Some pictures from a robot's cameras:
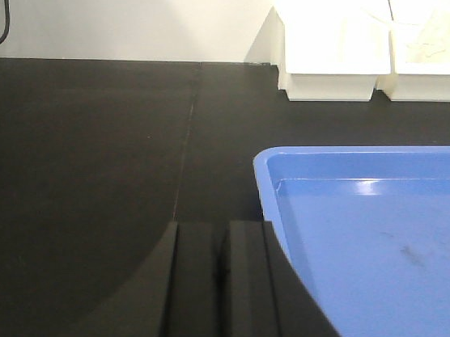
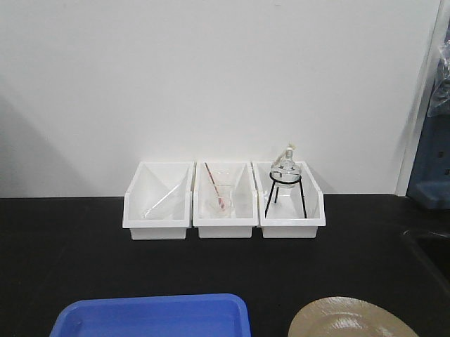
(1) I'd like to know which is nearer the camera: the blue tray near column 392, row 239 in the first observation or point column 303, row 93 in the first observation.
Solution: the blue tray near column 392, row 239 in the first observation
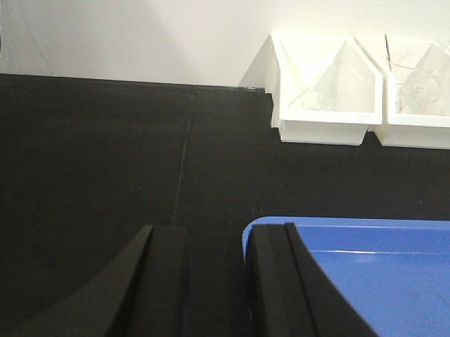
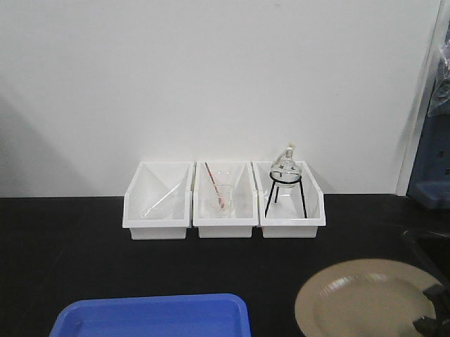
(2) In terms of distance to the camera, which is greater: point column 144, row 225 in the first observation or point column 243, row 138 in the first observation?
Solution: point column 243, row 138 in the first observation
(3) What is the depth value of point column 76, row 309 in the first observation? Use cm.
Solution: 29.4cm
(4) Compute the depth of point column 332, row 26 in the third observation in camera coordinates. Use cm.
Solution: 73.3cm
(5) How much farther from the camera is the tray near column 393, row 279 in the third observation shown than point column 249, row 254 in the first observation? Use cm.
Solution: 32.5cm
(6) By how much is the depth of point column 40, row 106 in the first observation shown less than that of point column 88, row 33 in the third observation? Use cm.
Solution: 14.2cm
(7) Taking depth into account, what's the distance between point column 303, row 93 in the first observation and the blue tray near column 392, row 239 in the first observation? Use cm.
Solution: 31.9cm
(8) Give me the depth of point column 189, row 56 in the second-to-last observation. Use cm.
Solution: 75.9cm
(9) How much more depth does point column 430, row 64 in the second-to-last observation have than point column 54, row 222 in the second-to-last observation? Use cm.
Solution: 26.8cm
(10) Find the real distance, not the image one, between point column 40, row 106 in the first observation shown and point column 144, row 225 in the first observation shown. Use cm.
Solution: 32.9cm
